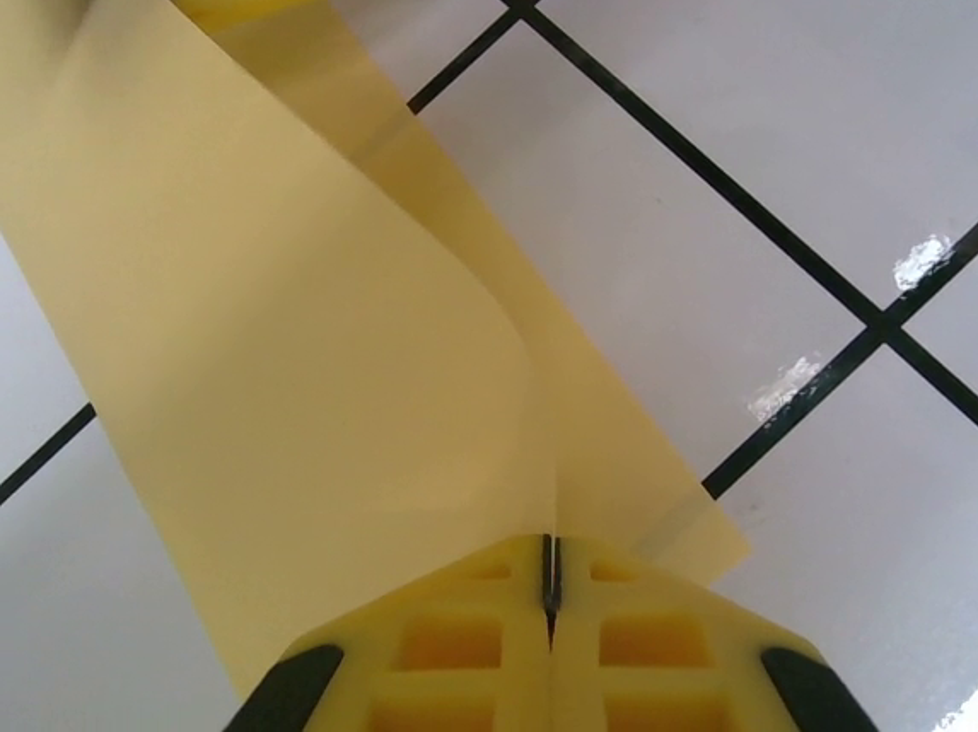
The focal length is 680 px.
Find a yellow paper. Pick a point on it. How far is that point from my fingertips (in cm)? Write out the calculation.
Where the fingertips would meet: at (553, 572), depth ≈ 9.4 cm
Yellow paper: at (347, 395), depth ≈ 14.1 cm
Forward = object depth - fingertip depth = 14.1 - 9.4 = 4.7 cm
Right of the fingertips ≈ -4.2 cm
Down from the fingertips ≈ -2.0 cm
Distance = √(forward² + right² + down²) = √(4.7² + (-4.2)² + (-2.0)²) = 6.6 cm
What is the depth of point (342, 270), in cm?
14.6
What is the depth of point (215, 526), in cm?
13.7
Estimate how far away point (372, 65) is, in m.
0.152
